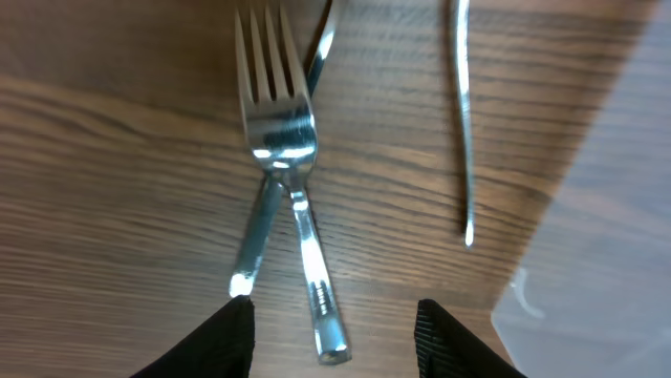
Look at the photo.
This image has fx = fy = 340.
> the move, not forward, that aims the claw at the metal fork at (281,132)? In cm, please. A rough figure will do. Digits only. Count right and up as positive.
[-2, 3]
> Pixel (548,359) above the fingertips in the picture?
no
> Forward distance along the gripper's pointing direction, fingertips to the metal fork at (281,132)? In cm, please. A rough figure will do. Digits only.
5
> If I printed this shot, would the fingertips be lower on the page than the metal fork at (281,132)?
yes
